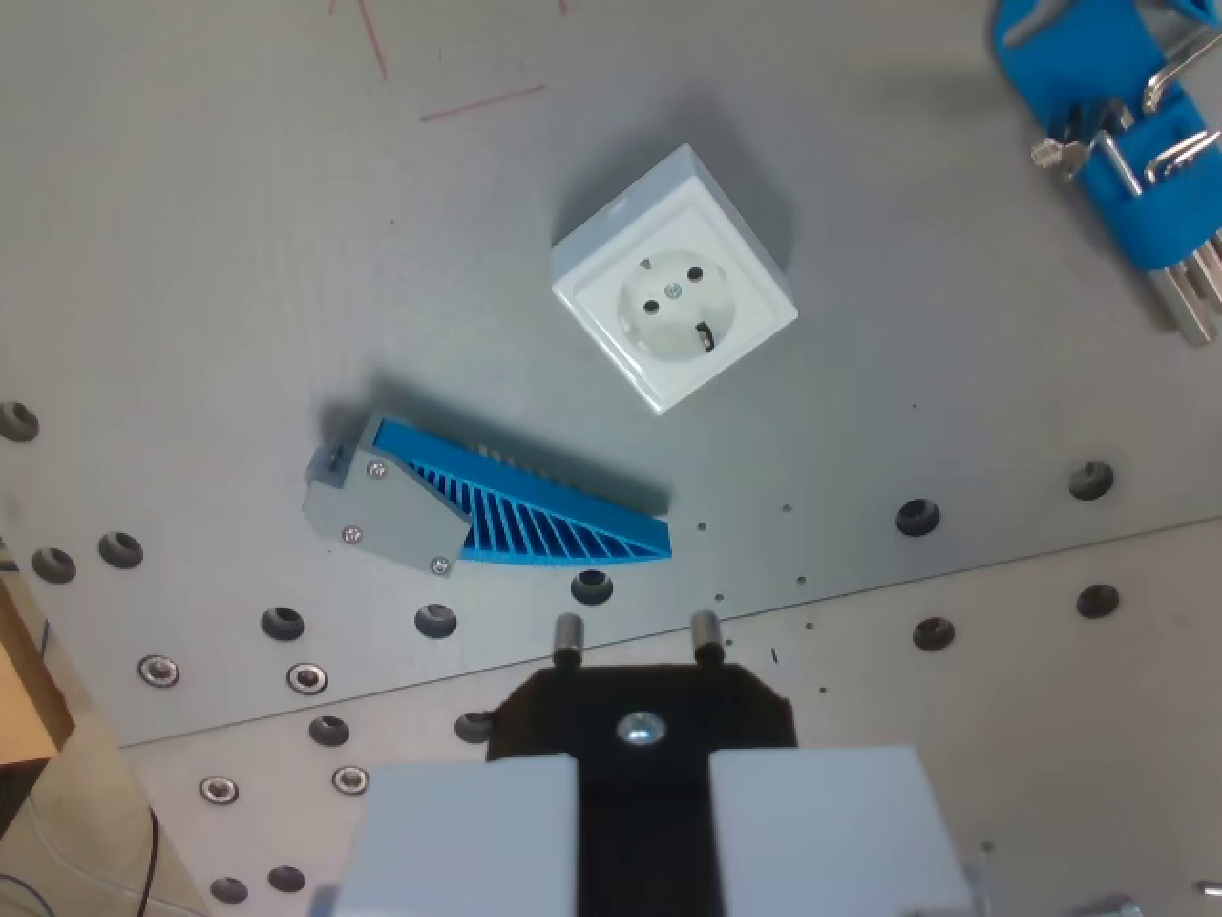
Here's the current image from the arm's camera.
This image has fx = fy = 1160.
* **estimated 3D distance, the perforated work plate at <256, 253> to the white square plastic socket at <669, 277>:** 15 centimeters
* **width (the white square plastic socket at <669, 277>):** 6 centimeters
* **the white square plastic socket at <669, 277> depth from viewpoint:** 40 centimeters
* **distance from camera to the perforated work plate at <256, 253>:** 42 centimeters
